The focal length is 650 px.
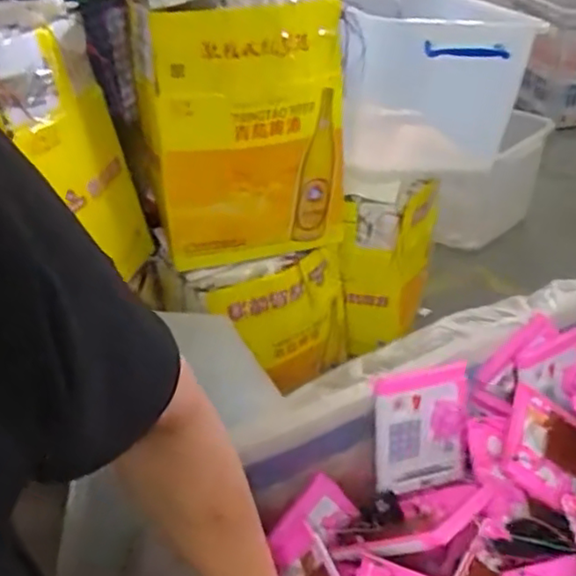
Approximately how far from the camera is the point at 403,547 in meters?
0.674

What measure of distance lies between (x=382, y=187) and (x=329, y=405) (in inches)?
23.17

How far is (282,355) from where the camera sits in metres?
1.217

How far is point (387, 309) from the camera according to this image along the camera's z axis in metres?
1.396

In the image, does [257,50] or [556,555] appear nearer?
[556,555]

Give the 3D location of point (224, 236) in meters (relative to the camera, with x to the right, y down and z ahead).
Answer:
(-0.105, -0.084, 1.071)

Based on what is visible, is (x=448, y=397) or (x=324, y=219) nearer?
(x=448, y=397)

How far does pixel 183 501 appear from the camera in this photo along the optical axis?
1.492ft

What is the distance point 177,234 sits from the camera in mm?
1061

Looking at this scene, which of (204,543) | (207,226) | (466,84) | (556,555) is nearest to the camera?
(204,543)

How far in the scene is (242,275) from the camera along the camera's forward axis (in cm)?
111.4

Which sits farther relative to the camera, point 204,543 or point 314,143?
point 314,143

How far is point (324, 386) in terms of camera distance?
32.71 inches

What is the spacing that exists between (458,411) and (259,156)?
0.480 m

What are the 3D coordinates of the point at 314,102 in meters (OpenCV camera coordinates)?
(0.040, -0.284, 0.992)

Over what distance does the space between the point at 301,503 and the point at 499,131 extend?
1.161 m

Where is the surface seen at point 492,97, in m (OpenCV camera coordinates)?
(0.472, -0.440, 1.504)

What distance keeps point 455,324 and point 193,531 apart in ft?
1.843

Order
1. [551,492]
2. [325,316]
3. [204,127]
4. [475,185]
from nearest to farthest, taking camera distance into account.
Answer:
[551,492] < [204,127] < [325,316] < [475,185]

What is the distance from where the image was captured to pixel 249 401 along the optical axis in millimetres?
881

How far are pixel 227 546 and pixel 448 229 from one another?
60.87 inches

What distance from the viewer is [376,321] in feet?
4.625

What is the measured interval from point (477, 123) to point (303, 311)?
2.601 ft
